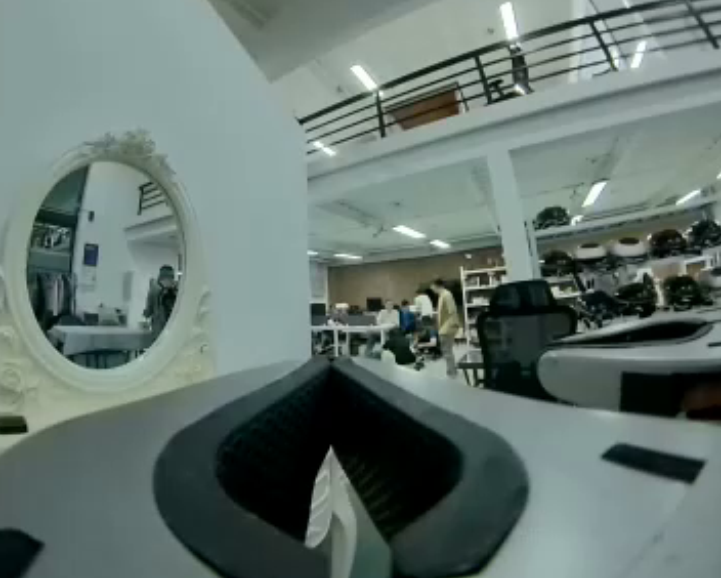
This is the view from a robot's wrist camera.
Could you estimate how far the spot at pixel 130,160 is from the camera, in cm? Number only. 65.1
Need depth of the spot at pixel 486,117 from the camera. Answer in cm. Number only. 257.1
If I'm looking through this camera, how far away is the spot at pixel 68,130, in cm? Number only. 48.0
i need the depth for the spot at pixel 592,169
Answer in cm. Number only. 345.7
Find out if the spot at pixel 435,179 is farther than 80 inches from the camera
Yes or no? Yes
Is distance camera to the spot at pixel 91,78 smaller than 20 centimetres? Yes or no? No
